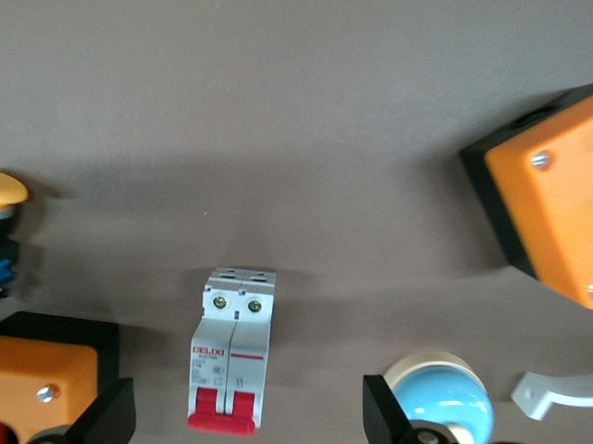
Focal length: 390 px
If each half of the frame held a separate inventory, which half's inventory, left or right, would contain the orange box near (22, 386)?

left

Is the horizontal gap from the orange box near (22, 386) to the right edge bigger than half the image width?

yes

